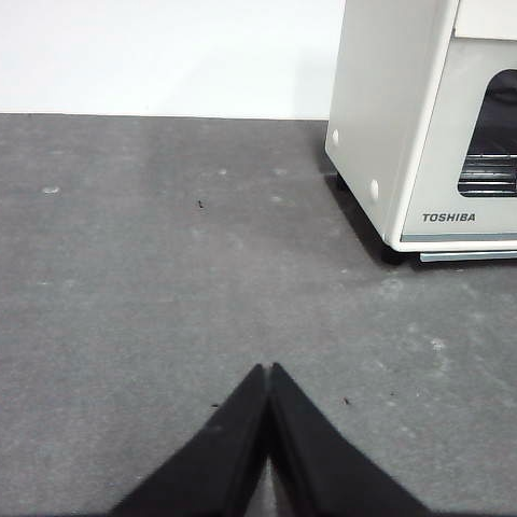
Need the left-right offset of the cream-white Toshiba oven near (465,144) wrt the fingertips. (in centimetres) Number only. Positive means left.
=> -13.2
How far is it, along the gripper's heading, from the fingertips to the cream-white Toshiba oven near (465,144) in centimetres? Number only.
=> 23.3
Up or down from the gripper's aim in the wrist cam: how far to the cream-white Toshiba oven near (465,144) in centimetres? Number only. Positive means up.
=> +2.7
